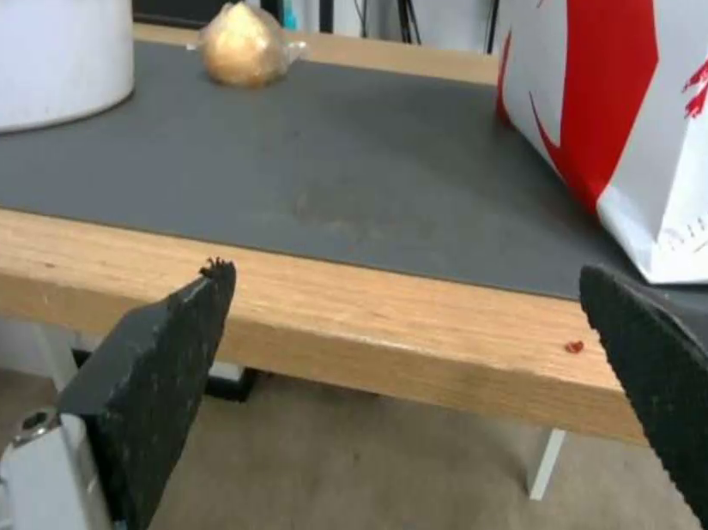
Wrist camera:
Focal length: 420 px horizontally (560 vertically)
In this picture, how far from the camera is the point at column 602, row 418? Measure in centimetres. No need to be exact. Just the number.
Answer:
19
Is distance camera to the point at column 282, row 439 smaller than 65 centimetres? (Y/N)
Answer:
N.
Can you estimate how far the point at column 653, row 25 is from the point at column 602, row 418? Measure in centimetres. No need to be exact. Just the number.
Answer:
15
